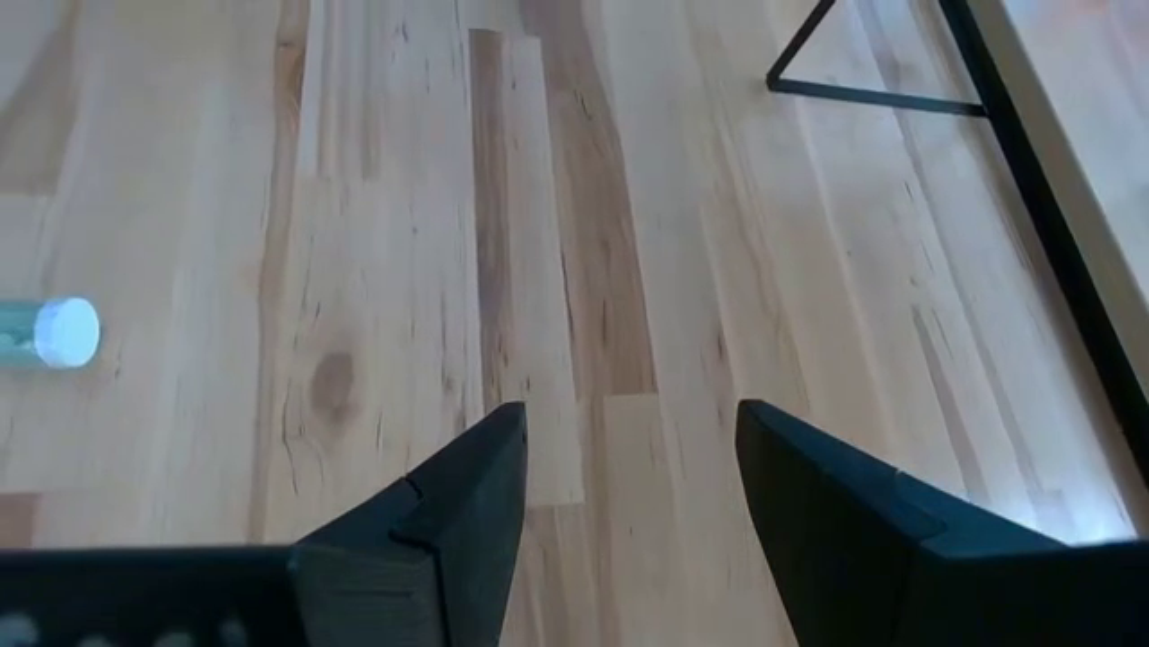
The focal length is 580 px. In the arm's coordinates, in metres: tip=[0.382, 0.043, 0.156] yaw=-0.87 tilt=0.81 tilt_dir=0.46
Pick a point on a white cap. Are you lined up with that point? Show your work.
White cap: at (65, 317)
Spot straight below the gripper: (520, 516)
Gap right in the image ≈ -0.178 m
Gap up in the image ≈ 0.063 m
Image right, in the arm's axes = (cos(yaw), sin(yaw)) = (cos(-0.87), sin(-0.87)) = (0.645, -0.764)
Image up, in the arm's axes = (-sin(yaw), cos(yaw)) = (0.764, 0.645)
Move = gap right × image right + gap up × image up = -0.178 × (0.645, -0.764) + 0.063 × (0.764, 0.645) = (-0.067, 0.177) m
New position = tip + move = (0.382, 0.043) + (-0.067, 0.177) = (0.315, 0.220) m
Length of the move = √((-0.067)² + 0.177²) = 0.189 m
Lined up (within 0.02 m)? 0.189 ≥ 0.02, so no
